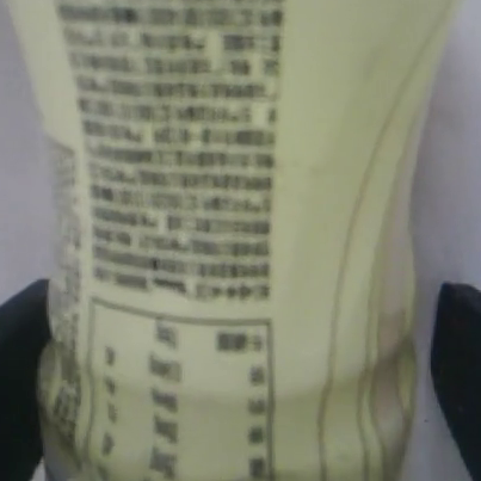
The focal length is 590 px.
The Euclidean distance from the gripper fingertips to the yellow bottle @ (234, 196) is 64 millimetres.
